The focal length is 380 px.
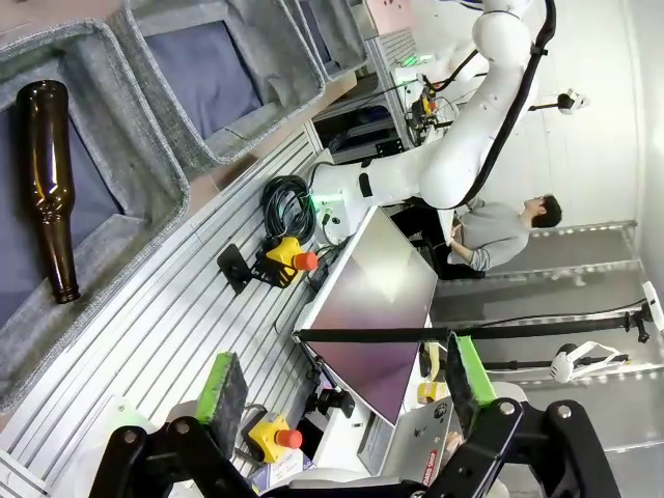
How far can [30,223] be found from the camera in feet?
0.855

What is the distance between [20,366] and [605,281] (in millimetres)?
3910

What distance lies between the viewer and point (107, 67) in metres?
0.275

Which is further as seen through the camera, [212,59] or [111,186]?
[212,59]

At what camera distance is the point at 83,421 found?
39.2 cm

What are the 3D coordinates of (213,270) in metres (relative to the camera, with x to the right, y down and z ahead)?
(-0.216, 0.027, 0.652)

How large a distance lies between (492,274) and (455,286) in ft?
1.332

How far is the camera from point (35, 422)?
33.2 centimetres

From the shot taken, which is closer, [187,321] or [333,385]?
[187,321]

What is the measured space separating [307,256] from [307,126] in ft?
1.372

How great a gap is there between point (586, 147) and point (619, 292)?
1.425m

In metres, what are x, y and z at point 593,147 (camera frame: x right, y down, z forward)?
(2.551, -1.051, 2.961)

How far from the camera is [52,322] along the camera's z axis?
26.8cm

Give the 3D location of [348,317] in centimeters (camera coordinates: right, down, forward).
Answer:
(3.5, 15.3, 90.6)

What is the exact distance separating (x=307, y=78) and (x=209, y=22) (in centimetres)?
17.9

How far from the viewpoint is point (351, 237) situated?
1.054 meters

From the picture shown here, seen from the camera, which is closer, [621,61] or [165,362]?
[165,362]

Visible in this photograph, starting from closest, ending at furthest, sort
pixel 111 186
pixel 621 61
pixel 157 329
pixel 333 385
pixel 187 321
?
pixel 111 186, pixel 157 329, pixel 187 321, pixel 333 385, pixel 621 61

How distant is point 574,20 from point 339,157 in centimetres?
257.8

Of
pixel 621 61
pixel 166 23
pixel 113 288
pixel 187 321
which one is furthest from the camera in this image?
pixel 621 61

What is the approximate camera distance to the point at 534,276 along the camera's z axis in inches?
132.44

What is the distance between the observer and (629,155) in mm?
2796

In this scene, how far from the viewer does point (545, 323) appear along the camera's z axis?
0.479 meters
